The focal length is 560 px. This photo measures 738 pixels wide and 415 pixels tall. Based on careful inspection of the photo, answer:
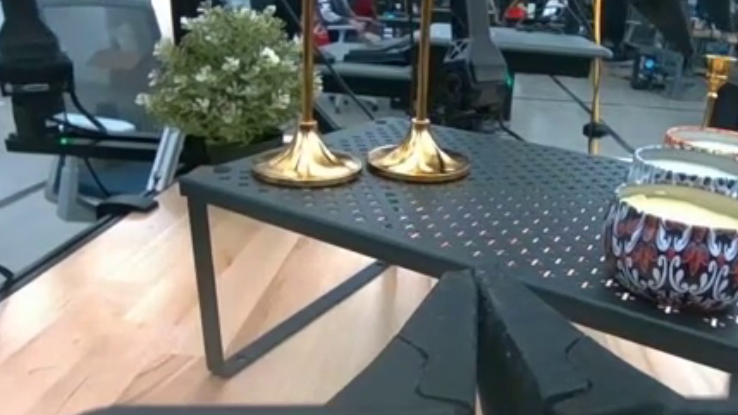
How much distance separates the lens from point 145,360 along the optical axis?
0.397 m

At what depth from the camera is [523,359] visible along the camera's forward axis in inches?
2.81

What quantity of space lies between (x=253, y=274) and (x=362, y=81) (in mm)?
859

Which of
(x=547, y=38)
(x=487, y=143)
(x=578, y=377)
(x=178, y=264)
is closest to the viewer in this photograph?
(x=578, y=377)

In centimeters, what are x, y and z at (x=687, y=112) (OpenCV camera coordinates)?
(293.0, -87.1, 483.9)

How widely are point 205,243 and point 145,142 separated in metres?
0.551

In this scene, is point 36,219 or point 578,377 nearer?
point 578,377

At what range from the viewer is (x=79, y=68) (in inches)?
36.12

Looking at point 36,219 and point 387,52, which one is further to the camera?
point 36,219

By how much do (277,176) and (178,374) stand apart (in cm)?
16.1

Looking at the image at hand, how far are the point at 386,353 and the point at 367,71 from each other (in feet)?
4.141

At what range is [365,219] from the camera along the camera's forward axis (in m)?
0.280

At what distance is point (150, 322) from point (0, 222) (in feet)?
8.890

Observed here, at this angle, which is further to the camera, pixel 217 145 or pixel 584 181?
pixel 217 145

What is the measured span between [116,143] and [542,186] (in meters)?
0.684

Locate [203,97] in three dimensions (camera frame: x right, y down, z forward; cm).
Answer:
(-16.2, -10.9, 56.6)

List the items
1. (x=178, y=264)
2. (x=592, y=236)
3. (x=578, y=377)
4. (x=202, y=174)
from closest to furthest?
(x=578, y=377) < (x=592, y=236) < (x=202, y=174) < (x=178, y=264)

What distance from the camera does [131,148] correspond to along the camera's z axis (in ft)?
2.695

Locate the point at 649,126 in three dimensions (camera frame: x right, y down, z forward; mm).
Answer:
(2351, -677, 4444)

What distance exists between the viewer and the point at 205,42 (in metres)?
0.574

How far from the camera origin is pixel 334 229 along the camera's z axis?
0.275 meters

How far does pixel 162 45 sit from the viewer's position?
0.598 metres

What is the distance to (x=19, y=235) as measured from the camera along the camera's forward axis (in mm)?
2574
